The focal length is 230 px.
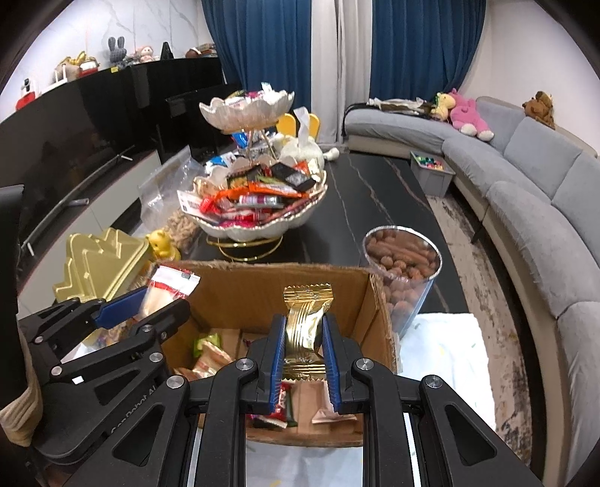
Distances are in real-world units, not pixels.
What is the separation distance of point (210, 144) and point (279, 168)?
1.633 metres

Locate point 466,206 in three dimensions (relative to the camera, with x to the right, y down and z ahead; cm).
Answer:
(111.8, -35.5, 127.2)

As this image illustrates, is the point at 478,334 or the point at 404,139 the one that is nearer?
the point at 478,334

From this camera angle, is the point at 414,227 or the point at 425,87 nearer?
the point at 414,227

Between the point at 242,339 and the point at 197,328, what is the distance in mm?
70

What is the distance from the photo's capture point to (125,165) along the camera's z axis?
110.1 cm

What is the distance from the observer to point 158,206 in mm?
395

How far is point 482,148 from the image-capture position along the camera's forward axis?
1131 millimetres

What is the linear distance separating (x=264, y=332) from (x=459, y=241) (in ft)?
3.897

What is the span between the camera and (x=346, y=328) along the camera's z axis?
0.932 ft

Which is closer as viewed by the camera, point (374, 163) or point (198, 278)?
point (198, 278)

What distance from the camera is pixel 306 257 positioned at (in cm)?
43.6

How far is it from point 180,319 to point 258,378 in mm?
95

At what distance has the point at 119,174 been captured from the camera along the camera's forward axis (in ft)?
3.298

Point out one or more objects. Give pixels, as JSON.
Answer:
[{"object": "tiered tray", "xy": [259, 221]}]

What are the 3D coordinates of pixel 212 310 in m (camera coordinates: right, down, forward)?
(-0.117, 0.067, 0.275)

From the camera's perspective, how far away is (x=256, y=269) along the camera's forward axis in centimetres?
21.3

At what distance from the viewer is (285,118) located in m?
0.977
